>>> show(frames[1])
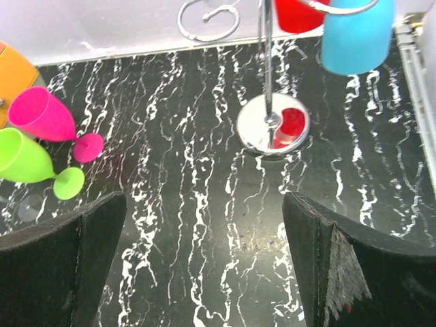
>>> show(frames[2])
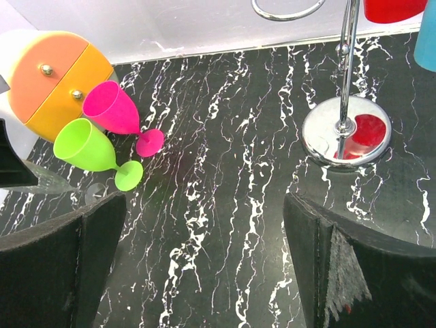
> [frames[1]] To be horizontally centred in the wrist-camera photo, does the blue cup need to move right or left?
left
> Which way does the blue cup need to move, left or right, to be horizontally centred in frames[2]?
left
